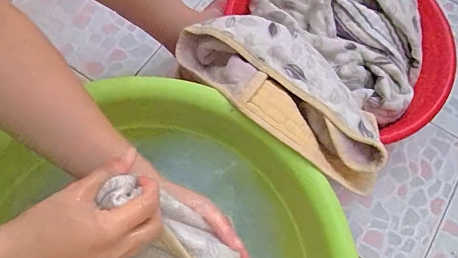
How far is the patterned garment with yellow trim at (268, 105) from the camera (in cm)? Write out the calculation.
Opposite edges: (193, 25), (385, 163)
Actual size ≈ 33.3 cm
Apparent size = √((385 - 193)² + (163 - 25)²) = 236 px
Focal length ≈ 380 px
Distance = focal length · actual size / apparent size = 380 · 33.3 / 236 = 53.6 cm
